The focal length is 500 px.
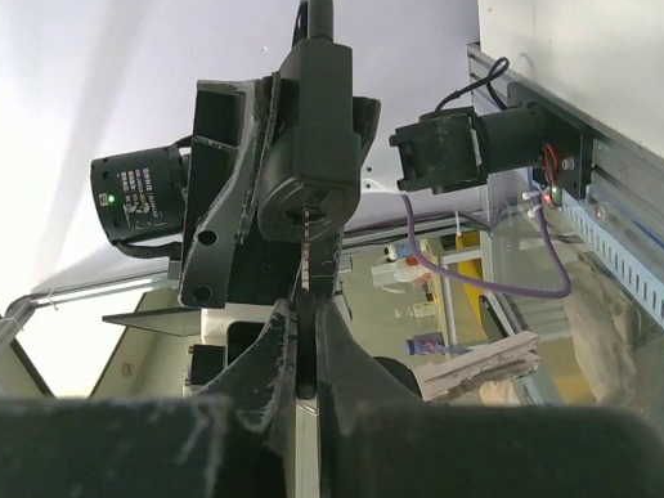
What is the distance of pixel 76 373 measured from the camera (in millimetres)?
3013

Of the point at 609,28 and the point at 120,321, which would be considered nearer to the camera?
the point at 609,28

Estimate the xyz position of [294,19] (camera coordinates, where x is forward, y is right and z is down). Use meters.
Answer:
(0.755, -0.058, -0.349)

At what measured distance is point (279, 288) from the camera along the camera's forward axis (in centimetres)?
25.0

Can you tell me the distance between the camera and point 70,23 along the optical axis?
0.745 m

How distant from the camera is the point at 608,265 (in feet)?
1.474

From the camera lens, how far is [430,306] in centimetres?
257.3

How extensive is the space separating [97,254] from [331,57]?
92.8 cm

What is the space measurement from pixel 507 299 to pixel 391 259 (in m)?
1.721

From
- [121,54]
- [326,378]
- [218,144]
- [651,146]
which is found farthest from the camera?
[121,54]

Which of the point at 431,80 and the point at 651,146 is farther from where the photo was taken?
the point at 431,80

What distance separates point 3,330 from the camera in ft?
2.956

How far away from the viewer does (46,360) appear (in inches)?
109.21

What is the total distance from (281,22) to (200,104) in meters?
0.612

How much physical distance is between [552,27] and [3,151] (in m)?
0.870

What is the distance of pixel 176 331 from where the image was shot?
98.9 centimetres

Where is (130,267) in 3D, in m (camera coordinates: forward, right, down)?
(0.973, -0.398, 0.036)

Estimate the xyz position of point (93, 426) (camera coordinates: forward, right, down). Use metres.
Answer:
(0.032, -0.016, 0.012)

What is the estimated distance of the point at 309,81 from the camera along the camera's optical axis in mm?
147

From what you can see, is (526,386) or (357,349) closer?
(357,349)

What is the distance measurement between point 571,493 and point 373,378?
0.055 metres

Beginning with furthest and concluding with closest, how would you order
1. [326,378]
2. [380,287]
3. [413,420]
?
[380,287] → [326,378] → [413,420]

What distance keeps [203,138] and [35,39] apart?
2.404 ft
